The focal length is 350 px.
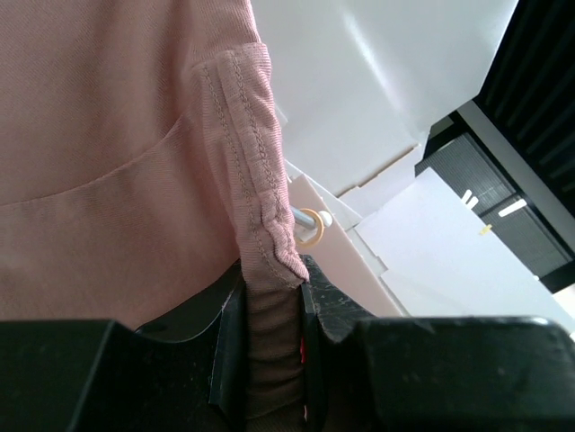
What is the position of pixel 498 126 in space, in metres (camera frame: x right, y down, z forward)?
(2.089, -0.948, 3.497)

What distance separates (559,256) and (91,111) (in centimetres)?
407.9

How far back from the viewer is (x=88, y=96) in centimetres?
15.6

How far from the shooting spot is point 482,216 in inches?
138.54

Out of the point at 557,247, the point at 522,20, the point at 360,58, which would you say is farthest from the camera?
the point at 557,247

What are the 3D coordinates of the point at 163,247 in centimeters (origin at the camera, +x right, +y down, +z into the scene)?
(-5.6, 1.2, 15.7)

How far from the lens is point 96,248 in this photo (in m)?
0.157

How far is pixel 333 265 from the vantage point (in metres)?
0.723

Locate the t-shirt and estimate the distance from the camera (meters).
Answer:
[108, 135], 0.155 meters

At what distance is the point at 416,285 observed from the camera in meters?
1.914

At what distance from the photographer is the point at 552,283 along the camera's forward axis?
128.80 inches

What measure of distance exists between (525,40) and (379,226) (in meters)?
1.716

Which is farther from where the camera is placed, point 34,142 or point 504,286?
point 504,286

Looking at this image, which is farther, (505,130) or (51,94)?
(505,130)

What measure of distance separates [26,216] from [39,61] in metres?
0.068

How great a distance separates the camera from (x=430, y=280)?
1.892 m

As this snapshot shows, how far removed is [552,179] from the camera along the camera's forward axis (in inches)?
126.28

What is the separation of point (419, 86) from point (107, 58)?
106.2cm
